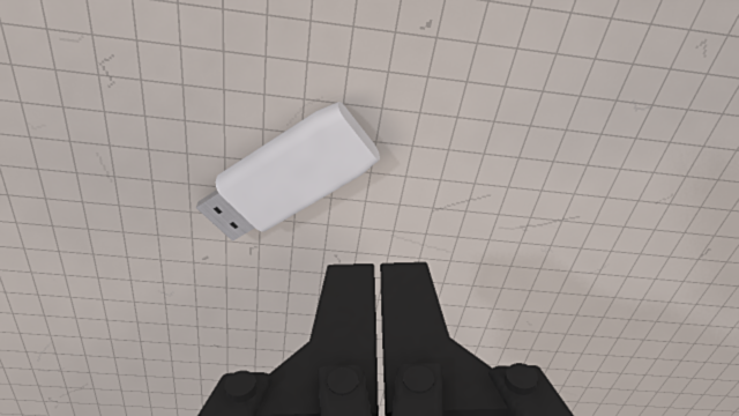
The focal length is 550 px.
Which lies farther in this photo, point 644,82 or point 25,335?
point 25,335

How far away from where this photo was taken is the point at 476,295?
175 millimetres

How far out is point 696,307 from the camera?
0.182 metres

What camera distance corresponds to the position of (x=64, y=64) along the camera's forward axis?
12.5 centimetres

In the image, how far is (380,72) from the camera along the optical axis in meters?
0.129

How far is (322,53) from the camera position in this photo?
126mm

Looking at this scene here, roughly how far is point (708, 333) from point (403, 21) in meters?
0.154

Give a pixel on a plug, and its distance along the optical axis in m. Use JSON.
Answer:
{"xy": [290, 172], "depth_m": 0.136}

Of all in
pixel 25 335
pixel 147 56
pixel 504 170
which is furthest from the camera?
pixel 25 335

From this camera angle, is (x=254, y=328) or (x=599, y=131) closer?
(x=599, y=131)

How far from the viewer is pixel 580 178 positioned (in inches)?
5.86

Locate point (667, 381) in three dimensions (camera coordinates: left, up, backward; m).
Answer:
(-0.112, -0.065, -0.206)

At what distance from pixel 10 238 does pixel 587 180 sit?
16.1 cm

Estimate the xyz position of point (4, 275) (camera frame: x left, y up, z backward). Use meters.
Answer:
(0.108, -0.020, -0.163)

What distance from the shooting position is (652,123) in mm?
139

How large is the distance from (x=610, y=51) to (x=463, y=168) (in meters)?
0.044

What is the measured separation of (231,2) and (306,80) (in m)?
0.023

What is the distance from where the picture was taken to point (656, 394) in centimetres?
21.1
